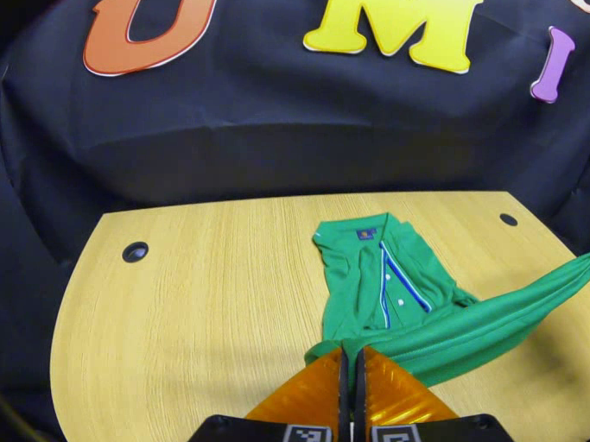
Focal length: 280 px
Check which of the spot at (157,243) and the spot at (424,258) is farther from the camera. The spot at (157,243)
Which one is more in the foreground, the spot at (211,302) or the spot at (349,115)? The spot at (211,302)
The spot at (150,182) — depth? 20.8 inches
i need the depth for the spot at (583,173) 21.6 inches
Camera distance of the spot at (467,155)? 22.0 inches
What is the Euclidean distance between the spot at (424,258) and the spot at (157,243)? 18.9 inches
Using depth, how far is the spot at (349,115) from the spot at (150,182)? 16.9 inches
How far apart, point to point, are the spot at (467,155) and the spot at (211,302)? 25.6 inches
